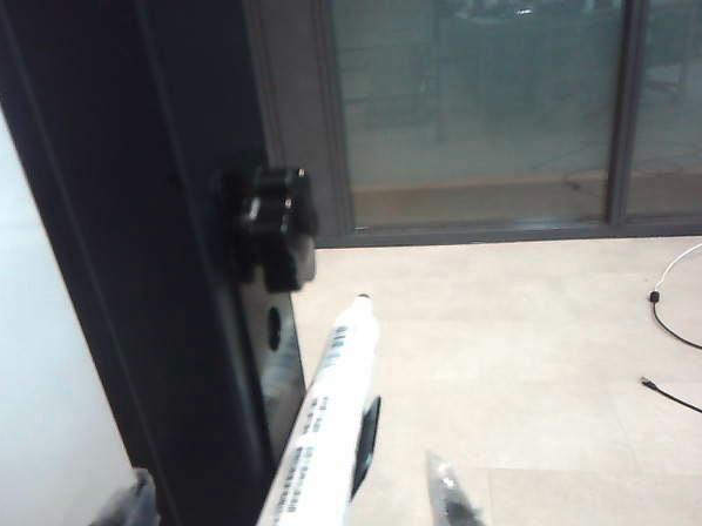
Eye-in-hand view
<question>How far forward until the jaws are level with the pen at (325,446)? Answer in a sentence.</question>
<answer>For the fingertips to be even with the pen at (325,446), the arm must advance 1.1 centimeters.</answer>
<question>Which direction along each gripper axis, and how far, to get the fingertips on the black knob at (271,224)? Answer in a sentence.</question>
<answer>Relative to the gripper's fingertips, the black knob at (271,224) is positioned 0.3 centimeters left, 4.4 centimeters up and 1.6 centimeters forward.</answer>
<question>If we only count the gripper's forward direction, how far is the small black holder at (368,446) from the fingertips? Answer in a sentence.</question>
<answer>The approach-axis offset between the TCP and the small black holder at (368,446) is 1.5 centimeters.</answer>
